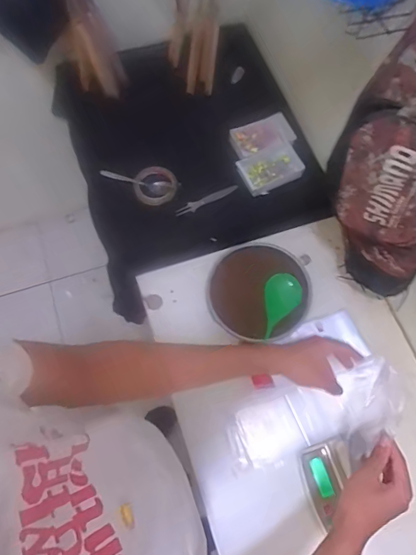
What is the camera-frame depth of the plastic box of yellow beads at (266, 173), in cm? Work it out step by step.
Opposite edges: (243, 181), (298, 155)
Actual size parallel to the image plane: about 14.4 cm
Size in pixels = sqrt((298 - 243)^2 + (181 - 155)^2) = 61 px
Focal length: about 420 px
Distance = focal length * actual size / size in pixels = 420 * 14.4 / 61 = 99.1 cm
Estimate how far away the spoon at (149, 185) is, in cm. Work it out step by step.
Opposite edges: (100, 174), (172, 186)
Actual size parallel to the image plane: about 17.0 cm
Size in pixels = sqrt((172 - 100)^2 + (186 - 174)^2) = 73 px
Distance = focal length * actual size / size in pixels = 420 * 17.0 / 73 = 97.8 cm
